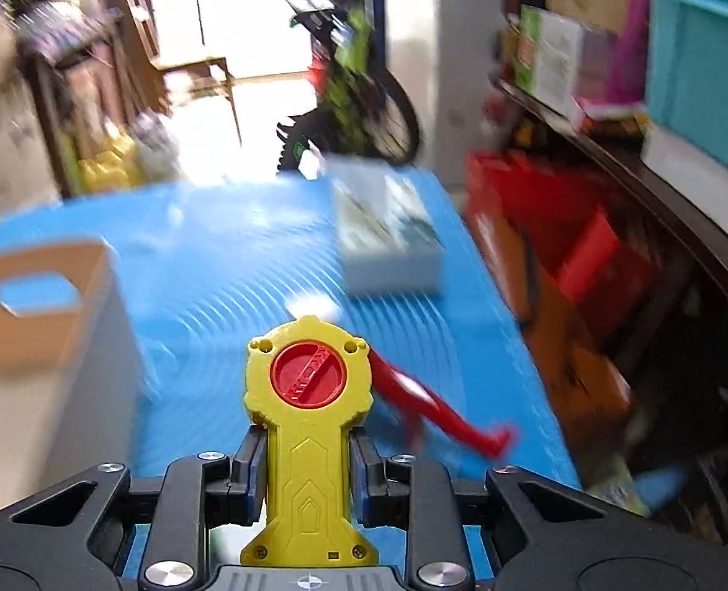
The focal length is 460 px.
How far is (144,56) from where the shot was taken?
166.7 centimetres

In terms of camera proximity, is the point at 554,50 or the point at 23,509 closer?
the point at 23,509

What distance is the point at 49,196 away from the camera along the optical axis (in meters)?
1.092

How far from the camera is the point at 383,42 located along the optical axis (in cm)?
179.0

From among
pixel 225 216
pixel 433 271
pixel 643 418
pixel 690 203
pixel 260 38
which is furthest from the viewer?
pixel 260 38

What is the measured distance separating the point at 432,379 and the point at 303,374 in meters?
0.232

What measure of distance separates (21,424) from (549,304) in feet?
2.338

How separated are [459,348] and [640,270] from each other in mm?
560

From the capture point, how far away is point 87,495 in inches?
2.83

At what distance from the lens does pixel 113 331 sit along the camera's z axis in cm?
26.6

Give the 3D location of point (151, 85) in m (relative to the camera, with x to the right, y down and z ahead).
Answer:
(-0.906, -0.957, 1.754)

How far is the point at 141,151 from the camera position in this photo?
1617 millimetres

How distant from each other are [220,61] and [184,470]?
2009mm

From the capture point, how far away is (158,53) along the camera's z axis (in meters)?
1.818

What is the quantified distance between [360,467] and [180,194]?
0.585 meters

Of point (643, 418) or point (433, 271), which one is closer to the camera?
point (433, 271)

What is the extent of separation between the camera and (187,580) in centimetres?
5.1

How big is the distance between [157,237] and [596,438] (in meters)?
0.729

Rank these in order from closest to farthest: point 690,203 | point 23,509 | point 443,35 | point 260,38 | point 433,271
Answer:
point 23,509 → point 433,271 → point 690,203 → point 443,35 → point 260,38

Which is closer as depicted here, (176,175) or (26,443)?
(26,443)

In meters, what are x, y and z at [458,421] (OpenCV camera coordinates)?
(0.058, 0.075, 0.272)

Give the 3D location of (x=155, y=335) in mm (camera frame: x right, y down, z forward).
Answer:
(-186, 34, 386)

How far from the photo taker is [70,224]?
553 mm
